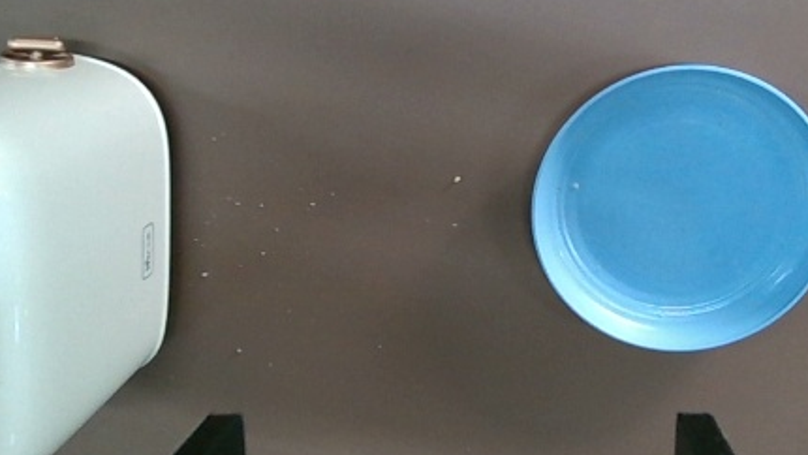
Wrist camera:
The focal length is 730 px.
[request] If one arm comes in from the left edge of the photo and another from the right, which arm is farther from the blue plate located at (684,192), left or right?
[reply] left
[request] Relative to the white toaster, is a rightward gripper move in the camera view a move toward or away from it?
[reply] away from
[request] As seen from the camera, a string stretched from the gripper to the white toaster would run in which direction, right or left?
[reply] left
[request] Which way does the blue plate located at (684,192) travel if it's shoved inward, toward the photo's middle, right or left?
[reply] left
